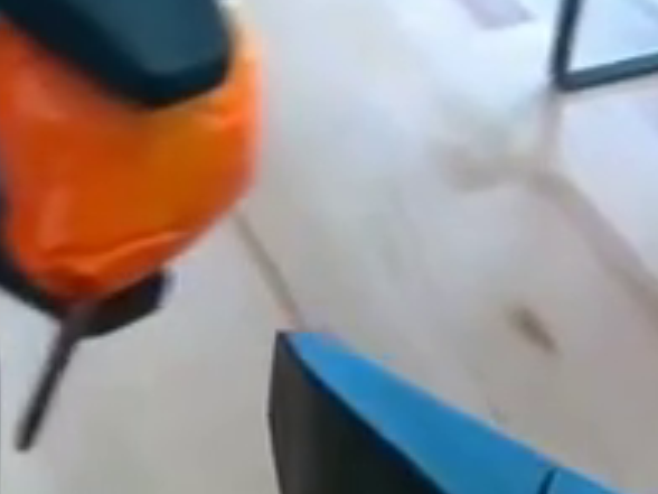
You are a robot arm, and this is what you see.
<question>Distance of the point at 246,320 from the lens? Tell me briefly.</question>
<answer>About 37.9cm from the camera.</answer>
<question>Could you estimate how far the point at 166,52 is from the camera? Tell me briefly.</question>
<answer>Depth: 9.1cm.</answer>
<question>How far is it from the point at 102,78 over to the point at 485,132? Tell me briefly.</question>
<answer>37.4cm or so.</answer>
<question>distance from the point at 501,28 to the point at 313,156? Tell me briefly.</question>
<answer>My estimate is 12.1cm.</answer>
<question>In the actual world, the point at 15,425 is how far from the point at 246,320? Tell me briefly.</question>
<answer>8.6cm or so.</answer>
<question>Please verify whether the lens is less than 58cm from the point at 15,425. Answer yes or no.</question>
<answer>Yes.</answer>
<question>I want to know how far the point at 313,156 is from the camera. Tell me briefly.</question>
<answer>44.5cm, roughly.</answer>
